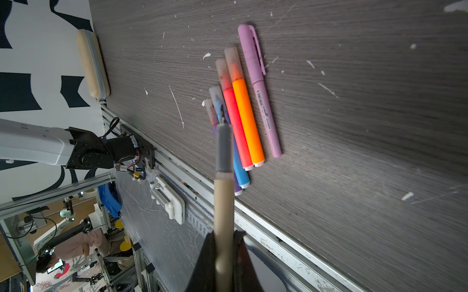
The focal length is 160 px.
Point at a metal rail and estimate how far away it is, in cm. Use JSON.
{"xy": [252, 214], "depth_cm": 23.2}
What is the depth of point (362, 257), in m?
0.153
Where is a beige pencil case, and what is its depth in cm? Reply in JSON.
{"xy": [92, 65], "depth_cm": 48.0}
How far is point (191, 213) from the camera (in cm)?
34.3
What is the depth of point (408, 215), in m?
0.126
